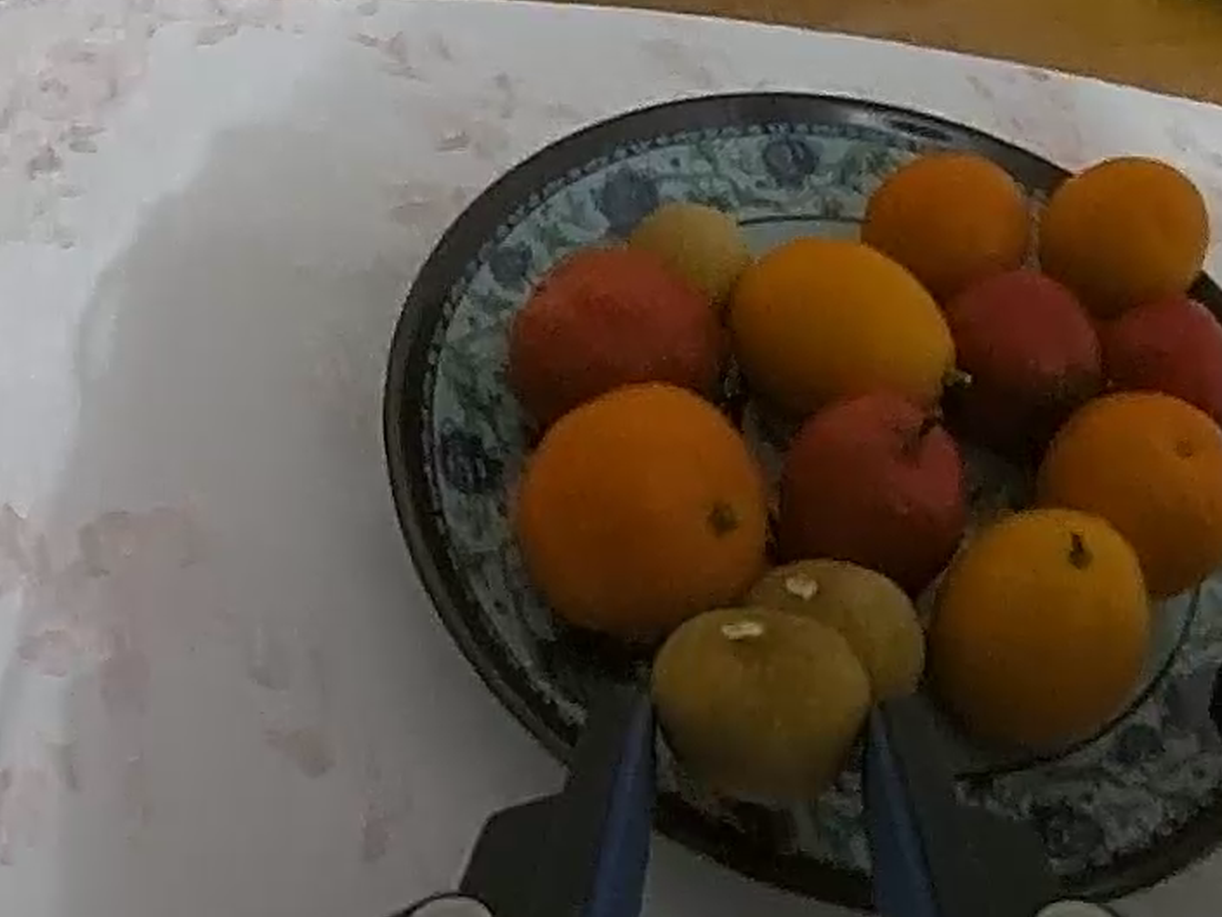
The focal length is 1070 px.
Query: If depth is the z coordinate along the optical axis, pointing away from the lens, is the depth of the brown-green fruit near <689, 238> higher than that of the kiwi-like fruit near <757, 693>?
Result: yes
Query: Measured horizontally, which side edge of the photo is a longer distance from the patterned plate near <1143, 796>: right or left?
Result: left
